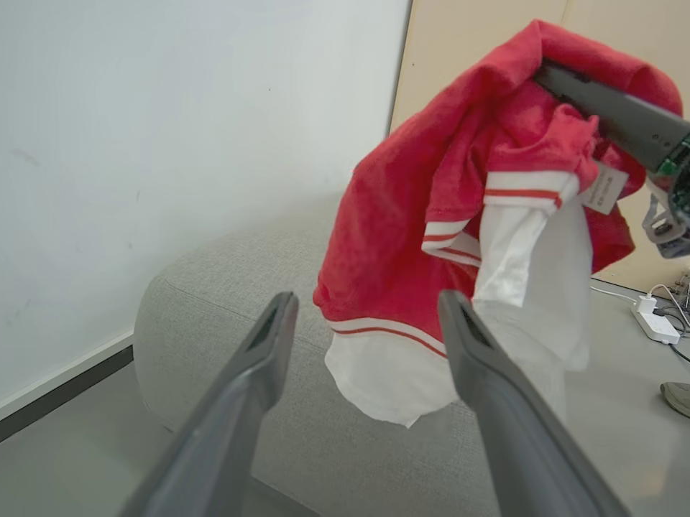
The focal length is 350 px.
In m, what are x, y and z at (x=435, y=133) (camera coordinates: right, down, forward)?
(0.046, -0.063, 0.176)

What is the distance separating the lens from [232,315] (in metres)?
0.412

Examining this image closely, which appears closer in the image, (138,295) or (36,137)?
(36,137)

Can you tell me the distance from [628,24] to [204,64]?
136.2 cm

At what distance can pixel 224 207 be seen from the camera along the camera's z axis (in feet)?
2.790

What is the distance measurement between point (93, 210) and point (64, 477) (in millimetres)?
416

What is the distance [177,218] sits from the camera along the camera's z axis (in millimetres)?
739

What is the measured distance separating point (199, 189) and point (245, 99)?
0.757 feet

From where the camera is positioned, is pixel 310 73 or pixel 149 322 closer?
pixel 149 322

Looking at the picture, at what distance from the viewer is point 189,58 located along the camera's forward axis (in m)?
0.656

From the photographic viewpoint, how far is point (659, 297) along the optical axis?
1.211 meters

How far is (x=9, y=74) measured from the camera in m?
0.439

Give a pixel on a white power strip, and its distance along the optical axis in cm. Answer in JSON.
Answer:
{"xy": [653, 327], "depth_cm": 105.0}

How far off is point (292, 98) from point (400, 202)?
2.825ft

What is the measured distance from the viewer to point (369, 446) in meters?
0.342

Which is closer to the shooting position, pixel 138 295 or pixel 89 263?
pixel 89 263

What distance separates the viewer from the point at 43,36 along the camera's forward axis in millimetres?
459

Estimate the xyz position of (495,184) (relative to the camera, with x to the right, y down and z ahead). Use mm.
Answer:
(72, -35, 164)

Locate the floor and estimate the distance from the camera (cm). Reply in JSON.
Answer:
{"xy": [624, 431], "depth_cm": 69.3}
